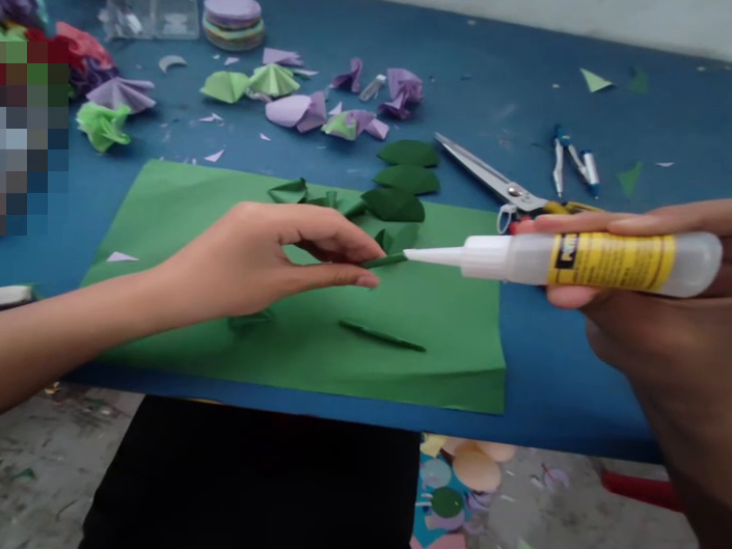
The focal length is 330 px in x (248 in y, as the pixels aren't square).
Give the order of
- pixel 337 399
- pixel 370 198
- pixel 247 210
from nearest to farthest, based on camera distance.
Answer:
pixel 247 210, pixel 337 399, pixel 370 198

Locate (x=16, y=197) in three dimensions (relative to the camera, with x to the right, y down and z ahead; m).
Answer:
(-0.261, -0.077, 0.212)

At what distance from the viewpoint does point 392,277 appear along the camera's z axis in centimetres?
25.6

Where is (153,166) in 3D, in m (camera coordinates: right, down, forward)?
(-0.173, -0.117, 0.249)

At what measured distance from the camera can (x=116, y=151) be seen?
247 millimetres

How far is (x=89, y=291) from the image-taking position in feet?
0.461

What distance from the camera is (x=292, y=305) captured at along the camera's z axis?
0.229 meters

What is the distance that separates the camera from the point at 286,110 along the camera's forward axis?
0.290 m

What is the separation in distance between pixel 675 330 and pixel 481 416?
132 millimetres

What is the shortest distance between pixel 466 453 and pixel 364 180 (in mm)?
964

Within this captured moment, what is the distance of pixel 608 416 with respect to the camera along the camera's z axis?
237mm

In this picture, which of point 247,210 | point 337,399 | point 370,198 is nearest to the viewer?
point 247,210

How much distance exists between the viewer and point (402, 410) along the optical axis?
21.1 cm

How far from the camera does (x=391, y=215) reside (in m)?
0.275

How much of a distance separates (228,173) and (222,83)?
0.371 feet

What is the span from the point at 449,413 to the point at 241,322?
0.157 metres

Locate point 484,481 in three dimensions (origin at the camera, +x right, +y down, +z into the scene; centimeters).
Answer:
(29.7, 69.9, 86.6)

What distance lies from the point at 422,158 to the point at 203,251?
0.237m

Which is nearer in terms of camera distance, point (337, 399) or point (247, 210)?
point (247, 210)

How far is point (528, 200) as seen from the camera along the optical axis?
0.304 m

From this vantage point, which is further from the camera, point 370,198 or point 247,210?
point 370,198

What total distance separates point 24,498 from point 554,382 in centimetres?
127.3

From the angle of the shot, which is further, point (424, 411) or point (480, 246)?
point (424, 411)
